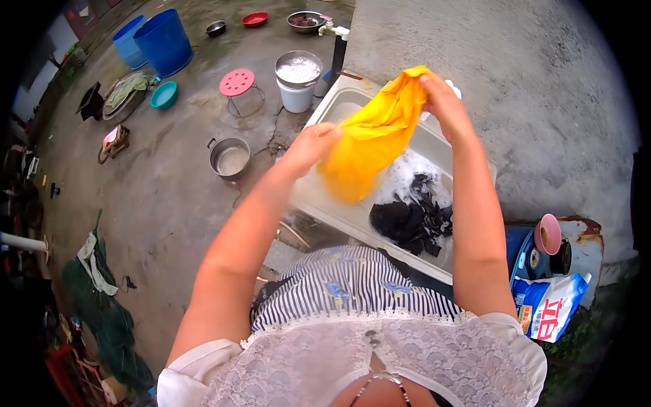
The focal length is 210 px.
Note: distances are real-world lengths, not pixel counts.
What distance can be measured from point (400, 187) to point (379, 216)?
16.8cm

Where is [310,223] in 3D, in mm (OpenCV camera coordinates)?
(-108, 149, 1546)

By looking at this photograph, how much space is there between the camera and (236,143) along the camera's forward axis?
1.671 m

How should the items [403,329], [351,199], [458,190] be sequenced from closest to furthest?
[403,329], [458,190], [351,199]

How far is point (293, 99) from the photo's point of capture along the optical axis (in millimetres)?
1639

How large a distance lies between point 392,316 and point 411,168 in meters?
0.786

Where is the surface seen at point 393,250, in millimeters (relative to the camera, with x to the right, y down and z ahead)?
(207, 143, 616)

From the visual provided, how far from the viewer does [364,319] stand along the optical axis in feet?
0.715

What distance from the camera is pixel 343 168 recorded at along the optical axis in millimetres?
477

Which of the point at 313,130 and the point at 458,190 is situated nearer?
the point at 458,190

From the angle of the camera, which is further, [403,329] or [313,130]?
[313,130]

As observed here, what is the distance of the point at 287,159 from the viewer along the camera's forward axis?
1.226 ft

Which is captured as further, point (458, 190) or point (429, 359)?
point (458, 190)

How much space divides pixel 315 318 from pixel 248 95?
2206mm

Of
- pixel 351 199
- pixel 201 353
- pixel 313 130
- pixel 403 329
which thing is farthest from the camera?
pixel 351 199

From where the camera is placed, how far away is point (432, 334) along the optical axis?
0.599 feet

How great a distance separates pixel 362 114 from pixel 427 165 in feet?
2.091

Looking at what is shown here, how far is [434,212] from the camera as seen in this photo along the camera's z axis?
2.708ft

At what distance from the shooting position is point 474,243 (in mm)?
268

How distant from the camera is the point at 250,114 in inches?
71.25

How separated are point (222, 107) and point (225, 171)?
75.9 cm

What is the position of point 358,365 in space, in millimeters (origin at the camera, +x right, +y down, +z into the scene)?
(31, 153, 157)

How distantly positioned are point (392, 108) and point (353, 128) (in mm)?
92
